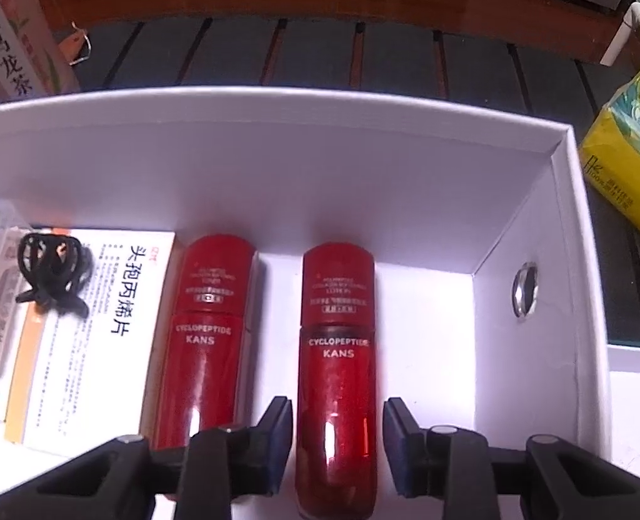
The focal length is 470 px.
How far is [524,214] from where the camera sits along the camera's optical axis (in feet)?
0.518

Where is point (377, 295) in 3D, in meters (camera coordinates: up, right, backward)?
(-0.016, 0.027, -0.217)

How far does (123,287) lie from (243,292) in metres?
0.058

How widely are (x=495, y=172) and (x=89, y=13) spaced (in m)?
1.502

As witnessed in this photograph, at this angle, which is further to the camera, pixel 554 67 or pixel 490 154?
pixel 554 67

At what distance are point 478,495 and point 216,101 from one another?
124mm

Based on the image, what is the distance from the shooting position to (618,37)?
822 millimetres

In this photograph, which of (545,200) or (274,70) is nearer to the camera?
(545,200)

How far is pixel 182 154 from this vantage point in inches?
6.21

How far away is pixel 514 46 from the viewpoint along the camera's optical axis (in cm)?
32.0

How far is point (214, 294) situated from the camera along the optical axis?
0.618ft

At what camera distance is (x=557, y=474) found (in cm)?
6.8

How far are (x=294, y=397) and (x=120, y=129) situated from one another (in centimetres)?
13.1

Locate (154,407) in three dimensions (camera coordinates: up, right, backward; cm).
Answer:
(-6.2, -7.1, -18.3)

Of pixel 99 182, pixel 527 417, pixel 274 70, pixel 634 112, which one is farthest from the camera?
pixel 274 70

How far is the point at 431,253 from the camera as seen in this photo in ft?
0.677

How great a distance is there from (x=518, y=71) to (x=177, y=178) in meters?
0.265

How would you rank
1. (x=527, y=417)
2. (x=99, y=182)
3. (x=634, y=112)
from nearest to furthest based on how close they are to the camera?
(x=527, y=417)
(x=99, y=182)
(x=634, y=112)

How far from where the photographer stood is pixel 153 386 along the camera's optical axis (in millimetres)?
185

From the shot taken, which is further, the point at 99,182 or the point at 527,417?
the point at 99,182

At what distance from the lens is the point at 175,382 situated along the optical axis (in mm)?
173

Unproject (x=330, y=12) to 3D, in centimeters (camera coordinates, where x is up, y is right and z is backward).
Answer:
(67.7, 2.4, -114.0)

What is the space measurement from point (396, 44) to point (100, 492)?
333 millimetres
